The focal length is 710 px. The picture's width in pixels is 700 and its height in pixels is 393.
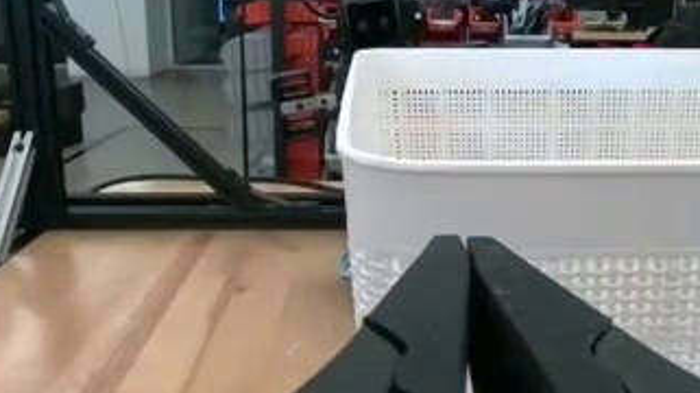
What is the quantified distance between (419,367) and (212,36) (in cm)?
507.3

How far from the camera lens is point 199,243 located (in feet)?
2.401

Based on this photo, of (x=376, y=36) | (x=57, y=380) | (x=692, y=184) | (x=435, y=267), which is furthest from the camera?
(x=376, y=36)

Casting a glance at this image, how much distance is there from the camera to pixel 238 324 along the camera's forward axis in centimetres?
56.7

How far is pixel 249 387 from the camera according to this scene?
0.484 metres

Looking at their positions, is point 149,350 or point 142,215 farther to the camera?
point 142,215

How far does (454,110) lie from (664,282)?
0.277 metres

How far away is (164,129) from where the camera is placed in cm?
74.8

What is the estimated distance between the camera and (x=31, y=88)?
0.728 meters

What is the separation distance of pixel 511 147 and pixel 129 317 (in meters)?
0.334

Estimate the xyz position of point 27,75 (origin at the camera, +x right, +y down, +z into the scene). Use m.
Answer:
(-0.325, -0.123, 0.725)

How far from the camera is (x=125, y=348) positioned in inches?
21.01

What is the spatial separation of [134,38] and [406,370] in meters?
5.195

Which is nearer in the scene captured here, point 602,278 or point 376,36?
point 602,278

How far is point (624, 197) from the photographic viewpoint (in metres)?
0.169

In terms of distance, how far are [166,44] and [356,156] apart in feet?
16.520

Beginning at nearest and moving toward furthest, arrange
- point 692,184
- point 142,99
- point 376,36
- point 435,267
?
point 435,267 → point 692,184 → point 376,36 → point 142,99

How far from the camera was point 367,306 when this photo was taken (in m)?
0.195

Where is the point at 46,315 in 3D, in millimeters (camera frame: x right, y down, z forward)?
(-240, 93, 585)

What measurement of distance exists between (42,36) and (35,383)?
1.236 feet

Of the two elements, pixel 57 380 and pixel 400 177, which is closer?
pixel 400 177

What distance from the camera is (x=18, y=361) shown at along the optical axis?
1.705 feet

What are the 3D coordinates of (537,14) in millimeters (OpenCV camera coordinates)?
(590, -571, 2157)
